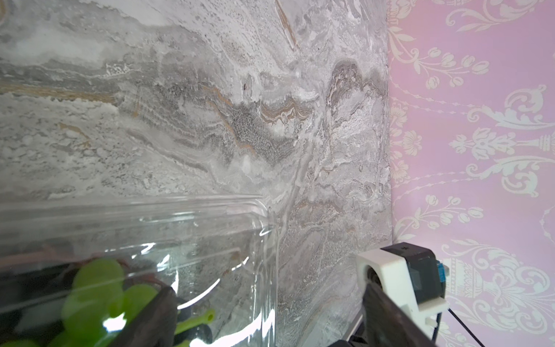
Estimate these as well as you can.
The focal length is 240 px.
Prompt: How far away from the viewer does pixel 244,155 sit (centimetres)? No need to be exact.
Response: about 21 centimetres

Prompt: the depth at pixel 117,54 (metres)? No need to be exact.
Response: about 0.13 metres

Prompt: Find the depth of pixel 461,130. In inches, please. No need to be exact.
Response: about 19 inches

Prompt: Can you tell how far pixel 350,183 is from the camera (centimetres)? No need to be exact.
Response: about 37 centimetres

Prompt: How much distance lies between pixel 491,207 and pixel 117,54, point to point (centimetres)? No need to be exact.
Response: about 63 centimetres

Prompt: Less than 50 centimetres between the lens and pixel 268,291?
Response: yes

